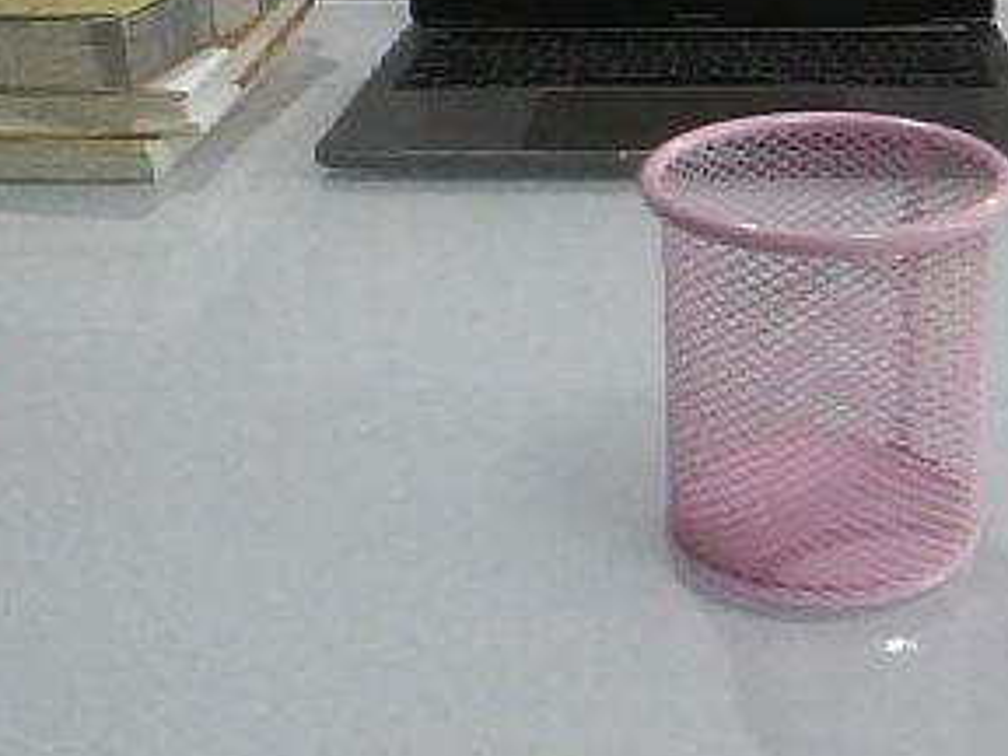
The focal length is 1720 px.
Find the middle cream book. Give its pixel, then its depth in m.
(190, 92), 0.704 m
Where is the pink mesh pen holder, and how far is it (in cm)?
(827, 274), 38.1 cm
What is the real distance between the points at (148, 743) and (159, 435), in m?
0.147
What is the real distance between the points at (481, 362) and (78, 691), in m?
0.182
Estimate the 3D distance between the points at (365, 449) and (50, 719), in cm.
12.9
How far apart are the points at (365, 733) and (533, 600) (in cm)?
6.0
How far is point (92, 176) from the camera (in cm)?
69.3
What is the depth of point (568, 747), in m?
0.369
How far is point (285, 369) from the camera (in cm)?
53.5
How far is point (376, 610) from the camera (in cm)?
41.5
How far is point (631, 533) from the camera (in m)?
0.448
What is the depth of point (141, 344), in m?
0.553
